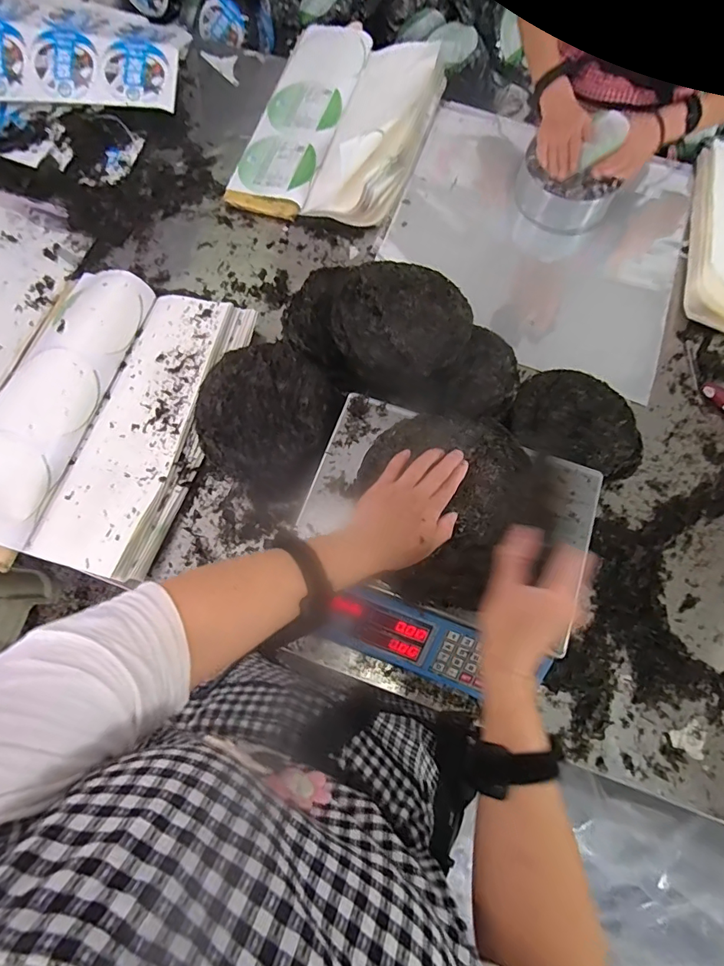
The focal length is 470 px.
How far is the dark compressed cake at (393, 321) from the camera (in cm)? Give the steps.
Edges: (330, 325), (472, 325)
Actual span ≈ 22.0 cm
Apparent span = 472 - 330 = 142 px
Distance = focal length · actual span / apparent span = 470 · 22.0 / 142 = 72.8 cm
